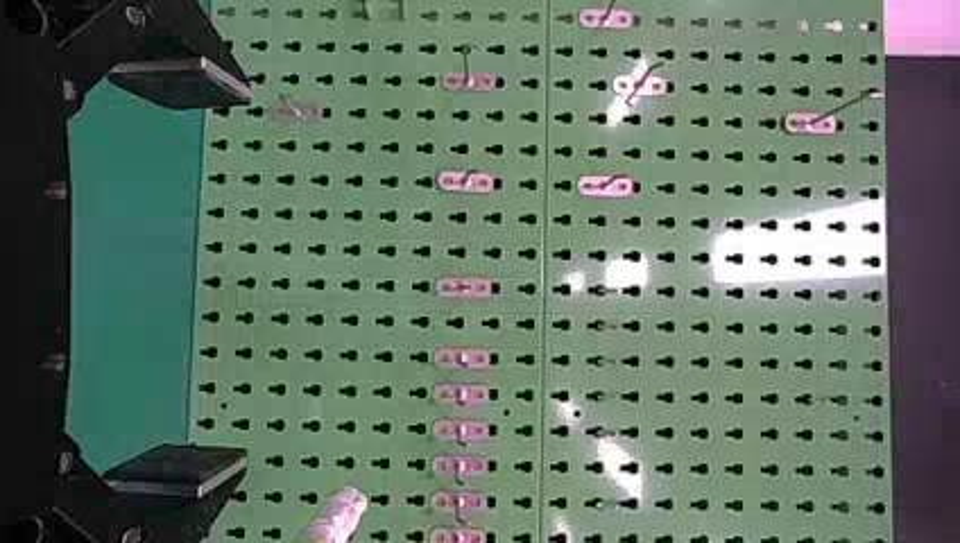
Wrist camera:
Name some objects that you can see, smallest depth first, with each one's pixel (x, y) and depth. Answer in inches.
1. pink pegboard hook: [463, 503]; 26.8 in
2. pink pegboard hook: [460, 469]; 26.9 in
3. pink pegboard hook: [460, 431]; 27.0 in
4. pink pegboard hook: [465, 394]; 27.1 in
5. pink pegboard hook: [467, 358]; 27.2 in
6. pink pegboard hook: [449, 288]; 27.4 in
7. green pegboard: [512, 270]; 27.5 in
8. pink pegboard hook: [469, 182]; 27.6 in
9. pink pegboard hook: [612, 186]; 27.7 in
10. pink pegboard hook: [467, 80]; 27.7 in
11. pink pegboard hook: [793, 123]; 27.9 in

